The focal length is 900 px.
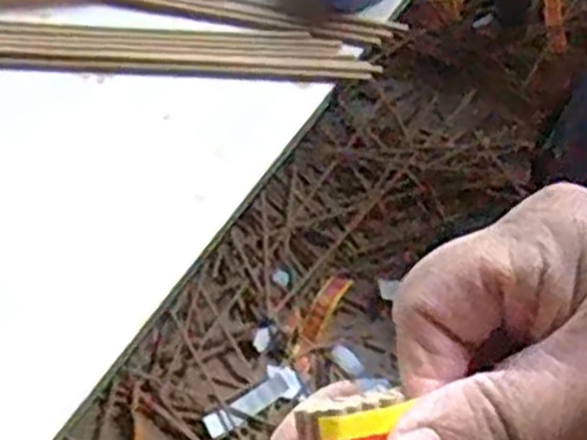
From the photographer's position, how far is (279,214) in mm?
882

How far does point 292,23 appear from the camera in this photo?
0.454m

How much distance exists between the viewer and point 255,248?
866 mm

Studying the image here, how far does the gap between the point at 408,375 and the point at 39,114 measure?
0.300 metres

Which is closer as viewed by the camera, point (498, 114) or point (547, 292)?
point (547, 292)

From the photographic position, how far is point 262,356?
0.825 metres

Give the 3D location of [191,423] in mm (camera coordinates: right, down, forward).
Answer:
(-88, 178, 801)

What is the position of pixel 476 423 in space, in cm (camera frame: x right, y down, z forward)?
(4.0, 4.4, 19.5)

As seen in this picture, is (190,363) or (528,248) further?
(190,363)

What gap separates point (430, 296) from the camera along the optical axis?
8.09 inches

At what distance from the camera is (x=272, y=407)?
799 mm

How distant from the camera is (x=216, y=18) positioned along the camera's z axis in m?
0.459

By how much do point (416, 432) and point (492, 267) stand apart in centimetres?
4.0

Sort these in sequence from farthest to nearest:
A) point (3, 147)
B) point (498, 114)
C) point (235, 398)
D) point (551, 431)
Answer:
point (498, 114) → point (235, 398) → point (3, 147) → point (551, 431)

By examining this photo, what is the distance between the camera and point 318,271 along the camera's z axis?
2.815ft

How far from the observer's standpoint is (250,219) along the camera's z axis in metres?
0.876

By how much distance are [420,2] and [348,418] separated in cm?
79.3

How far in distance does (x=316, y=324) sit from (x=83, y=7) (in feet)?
1.433

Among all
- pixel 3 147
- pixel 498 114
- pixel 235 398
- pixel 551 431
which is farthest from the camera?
pixel 498 114

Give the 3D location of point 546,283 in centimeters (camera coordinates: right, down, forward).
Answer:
(5.6, 1.4, 19.8)

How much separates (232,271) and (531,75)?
368 mm

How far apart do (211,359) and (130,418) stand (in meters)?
0.086

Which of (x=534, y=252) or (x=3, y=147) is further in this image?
(x=3, y=147)
